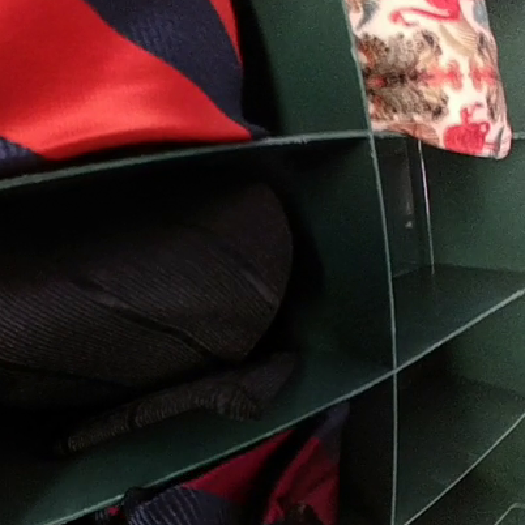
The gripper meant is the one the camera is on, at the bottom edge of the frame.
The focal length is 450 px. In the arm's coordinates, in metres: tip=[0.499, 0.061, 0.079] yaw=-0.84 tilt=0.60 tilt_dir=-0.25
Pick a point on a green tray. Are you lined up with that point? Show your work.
Green tray: pixel (431, 312)
Going straight down, the gripper lands at: (214, 524)
Error right in the image ≈ 0.089 m
Error up in the image ≈ 0.040 m
Image right, in the arm's axes = (cos(yaw), sin(yaw)) = (cos(-0.84), sin(-0.84)) = (0.667, -0.745)
Image up, in the arm's axes = (-sin(yaw), cos(yaw)) = (0.745, 0.667)
Move = error right · image right + error up · image up = 0.089 · (0.667, -0.745) + 0.040 · (0.745, 0.667) = (0.089, -0.040) m
Goal = tip + move = (0.499, 0.061) + (0.089, -0.040) = (0.588, 0.021) m
Length of the move = √(0.089² + (-0.040)²) = 0.098 m
Lined up (within 0.02 m)? 0.098 ≥ 0.02, so no
